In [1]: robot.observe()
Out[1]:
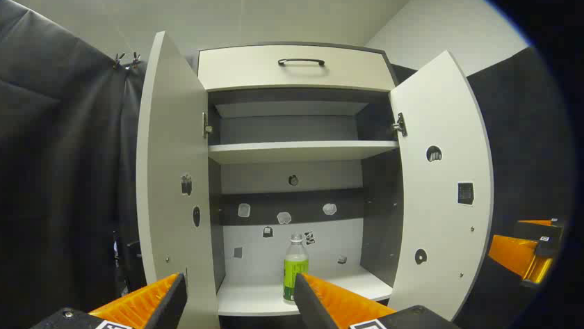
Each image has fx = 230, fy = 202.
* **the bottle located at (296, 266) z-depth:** 17.4 inches
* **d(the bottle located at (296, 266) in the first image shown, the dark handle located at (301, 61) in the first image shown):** 21.2 inches
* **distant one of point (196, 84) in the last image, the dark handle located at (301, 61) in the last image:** the dark handle located at (301, 61) in the last image
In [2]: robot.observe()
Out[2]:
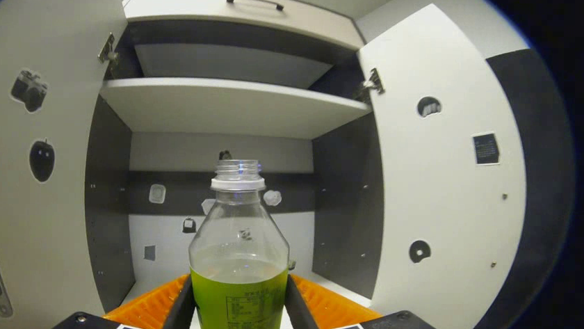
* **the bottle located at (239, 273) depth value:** 3.5 inches
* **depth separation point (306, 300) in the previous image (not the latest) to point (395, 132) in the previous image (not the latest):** 15.6 inches
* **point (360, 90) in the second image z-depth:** 16.6 inches
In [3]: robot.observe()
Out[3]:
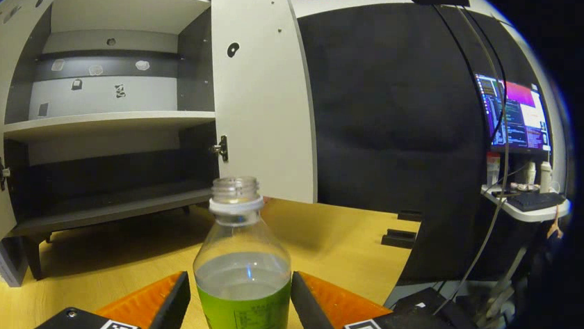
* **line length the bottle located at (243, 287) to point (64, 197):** 24.5 inches
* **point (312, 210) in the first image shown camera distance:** 28.0 inches
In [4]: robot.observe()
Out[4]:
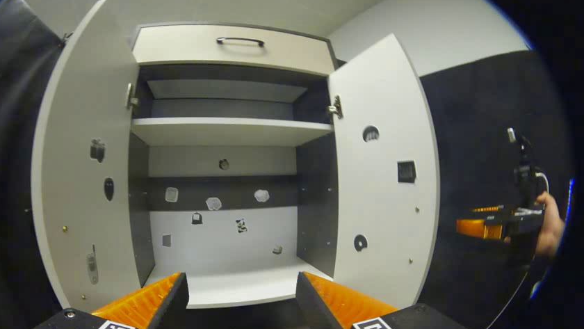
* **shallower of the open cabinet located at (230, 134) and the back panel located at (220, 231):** the open cabinet
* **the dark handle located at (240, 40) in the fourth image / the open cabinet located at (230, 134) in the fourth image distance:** 10.7 inches
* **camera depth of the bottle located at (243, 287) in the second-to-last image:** 4.2 inches
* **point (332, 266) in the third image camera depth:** 15.4 inches
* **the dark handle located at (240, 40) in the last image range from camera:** 17.6 inches
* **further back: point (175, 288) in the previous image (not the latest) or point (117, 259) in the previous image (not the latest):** point (117, 259) in the previous image (not the latest)
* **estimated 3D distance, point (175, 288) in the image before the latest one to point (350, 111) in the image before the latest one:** 49.4 inches
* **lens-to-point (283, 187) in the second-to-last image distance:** 15.1 inches
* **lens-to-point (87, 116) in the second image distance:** 6.8 inches
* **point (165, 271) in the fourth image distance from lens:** 19.3 inches
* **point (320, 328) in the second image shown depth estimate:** 2.9 inches
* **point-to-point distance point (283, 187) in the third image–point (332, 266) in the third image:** 8.1 inches
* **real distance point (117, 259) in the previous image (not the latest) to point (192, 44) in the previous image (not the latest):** 28.3 inches
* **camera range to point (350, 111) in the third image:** 47.7 inches
